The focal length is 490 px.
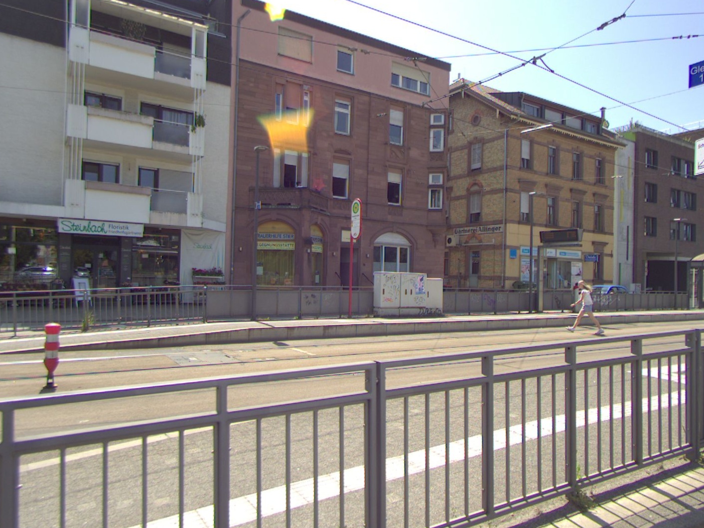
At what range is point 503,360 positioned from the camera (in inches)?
358

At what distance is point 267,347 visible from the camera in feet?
31.9

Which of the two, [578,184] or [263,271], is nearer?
[263,271]

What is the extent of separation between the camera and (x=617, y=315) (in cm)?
2008

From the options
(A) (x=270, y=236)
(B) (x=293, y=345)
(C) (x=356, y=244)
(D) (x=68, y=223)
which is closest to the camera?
(B) (x=293, y=345)

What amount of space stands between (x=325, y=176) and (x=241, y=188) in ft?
16.1

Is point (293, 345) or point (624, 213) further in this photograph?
point (624, 213)

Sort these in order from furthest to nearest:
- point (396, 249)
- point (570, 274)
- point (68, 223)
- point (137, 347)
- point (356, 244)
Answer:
1. point (570, 274)
2. point (396, 249)
3. point (356, 244)
4. point (68, 223)
5. point (137, 347)

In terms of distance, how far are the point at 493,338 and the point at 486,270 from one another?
23829 mm

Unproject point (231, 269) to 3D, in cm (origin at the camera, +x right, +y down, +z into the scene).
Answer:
(-582, 27, 2349)

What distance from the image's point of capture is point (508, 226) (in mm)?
34637

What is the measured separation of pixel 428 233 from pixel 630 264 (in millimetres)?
23682

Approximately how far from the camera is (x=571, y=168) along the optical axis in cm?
3931

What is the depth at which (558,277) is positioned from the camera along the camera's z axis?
39.2 meters

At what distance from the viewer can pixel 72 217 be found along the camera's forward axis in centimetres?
1815

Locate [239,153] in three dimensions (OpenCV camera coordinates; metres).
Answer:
(-5.49, -5.17, 23.64)

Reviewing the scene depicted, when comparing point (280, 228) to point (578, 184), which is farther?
point (578, 184)

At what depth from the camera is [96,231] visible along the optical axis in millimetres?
21233

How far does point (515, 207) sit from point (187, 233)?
76.0ft

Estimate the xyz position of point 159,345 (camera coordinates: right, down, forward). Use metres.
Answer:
(-3.85, 1.57, 9.62)

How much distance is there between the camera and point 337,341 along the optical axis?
10863 millimetres

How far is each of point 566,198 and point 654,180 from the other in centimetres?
1327

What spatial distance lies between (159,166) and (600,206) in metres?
34.9
